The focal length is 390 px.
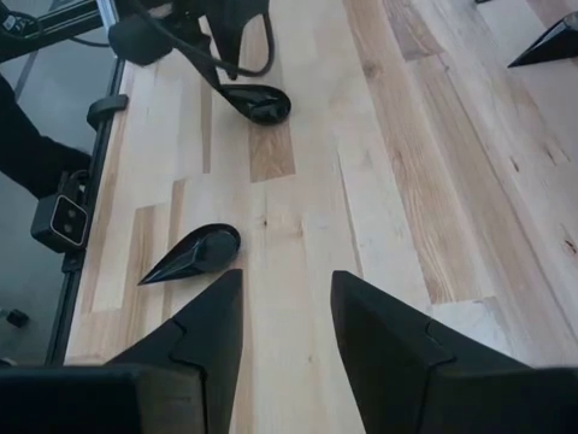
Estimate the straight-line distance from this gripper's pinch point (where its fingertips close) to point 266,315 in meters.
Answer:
0.214

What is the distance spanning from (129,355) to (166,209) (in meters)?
0.350

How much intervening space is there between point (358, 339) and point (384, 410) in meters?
0.015

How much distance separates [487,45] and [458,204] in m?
0.195

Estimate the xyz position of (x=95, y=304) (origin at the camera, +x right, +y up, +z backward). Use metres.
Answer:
(-0.184, -0.083, -0.351)

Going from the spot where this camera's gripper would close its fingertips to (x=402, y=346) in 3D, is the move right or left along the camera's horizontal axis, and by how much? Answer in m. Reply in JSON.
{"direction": "right", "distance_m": 0.019}

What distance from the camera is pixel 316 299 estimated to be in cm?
31.3

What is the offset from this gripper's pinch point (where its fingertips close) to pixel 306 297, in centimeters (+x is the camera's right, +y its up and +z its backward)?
(1.3, -4.5, -20.6)

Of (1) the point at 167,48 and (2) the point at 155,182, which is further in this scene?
(2) the point at 155,182

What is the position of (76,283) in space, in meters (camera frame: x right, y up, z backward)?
(-0.213, -0.067, -0.368)

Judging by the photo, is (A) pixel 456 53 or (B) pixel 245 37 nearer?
(A) pixel 456 53

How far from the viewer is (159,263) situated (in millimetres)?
335

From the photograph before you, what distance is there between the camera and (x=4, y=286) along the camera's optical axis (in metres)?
1.412

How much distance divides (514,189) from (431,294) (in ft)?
0.373

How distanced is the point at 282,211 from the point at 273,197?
1.9 cm

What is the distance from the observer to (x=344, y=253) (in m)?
0.329

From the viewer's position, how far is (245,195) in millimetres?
382

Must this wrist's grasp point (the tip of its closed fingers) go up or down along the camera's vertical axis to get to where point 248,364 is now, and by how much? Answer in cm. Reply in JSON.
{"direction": "down", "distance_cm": 9.4}

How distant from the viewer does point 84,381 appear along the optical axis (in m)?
0.032

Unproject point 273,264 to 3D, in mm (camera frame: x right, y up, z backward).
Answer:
(-14, -41, -336)

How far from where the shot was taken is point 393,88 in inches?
16.32

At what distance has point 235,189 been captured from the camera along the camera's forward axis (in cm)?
38.8

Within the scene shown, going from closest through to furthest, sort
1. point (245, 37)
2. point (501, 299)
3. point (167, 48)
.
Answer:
point (501, 299), point (167, 48), point (245, 37)

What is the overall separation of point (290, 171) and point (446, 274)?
6.57 inches

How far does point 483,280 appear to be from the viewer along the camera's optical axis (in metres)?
0.297

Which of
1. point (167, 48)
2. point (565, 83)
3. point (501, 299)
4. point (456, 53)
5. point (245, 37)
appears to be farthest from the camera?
point (245, 37)

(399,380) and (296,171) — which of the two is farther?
(296,171)
